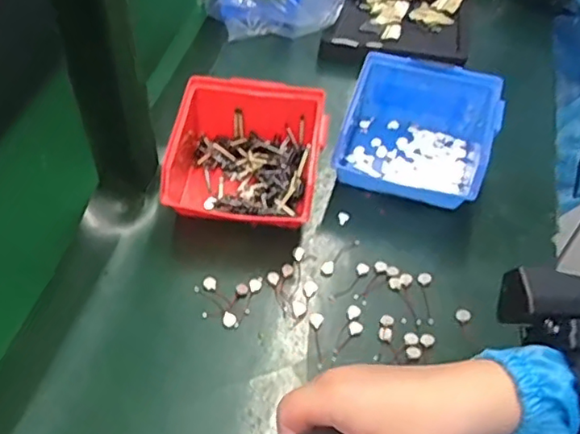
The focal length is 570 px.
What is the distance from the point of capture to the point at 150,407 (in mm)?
376

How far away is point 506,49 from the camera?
26.70 inches

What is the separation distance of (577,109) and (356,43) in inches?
13.98

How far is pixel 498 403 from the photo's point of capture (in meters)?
0.30

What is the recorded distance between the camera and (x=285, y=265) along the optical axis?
0.47 m

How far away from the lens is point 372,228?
51.0 centimetres

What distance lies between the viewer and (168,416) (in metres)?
0.37

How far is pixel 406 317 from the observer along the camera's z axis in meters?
0.44

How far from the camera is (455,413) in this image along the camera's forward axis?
29.9cm

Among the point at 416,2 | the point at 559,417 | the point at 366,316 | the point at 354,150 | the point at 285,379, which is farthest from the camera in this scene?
the point at 416,2

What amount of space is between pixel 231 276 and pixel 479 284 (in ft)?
0.65

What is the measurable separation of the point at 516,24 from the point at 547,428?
1.833ft

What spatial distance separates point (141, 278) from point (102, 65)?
157 millimetres

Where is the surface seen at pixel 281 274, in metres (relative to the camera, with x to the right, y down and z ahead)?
(-0.008, 0.048, 0.461)

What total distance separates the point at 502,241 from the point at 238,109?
0.25 metres

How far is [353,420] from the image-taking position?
0.30 meters

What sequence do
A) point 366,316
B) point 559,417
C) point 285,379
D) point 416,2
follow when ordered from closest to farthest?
point 559,417 < point 285,379 < point 366,316 < point 416,2

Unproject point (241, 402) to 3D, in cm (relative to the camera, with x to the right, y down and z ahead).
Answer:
(-3.4, 13.2, 38.9)

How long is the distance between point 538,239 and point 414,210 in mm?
104

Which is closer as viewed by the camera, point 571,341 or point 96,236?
point 571,341

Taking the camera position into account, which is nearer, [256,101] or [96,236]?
[96,236]

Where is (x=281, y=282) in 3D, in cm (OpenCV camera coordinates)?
(-0.8, 5.4, 45.6)

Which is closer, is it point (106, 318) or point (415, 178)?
point (106, 318)
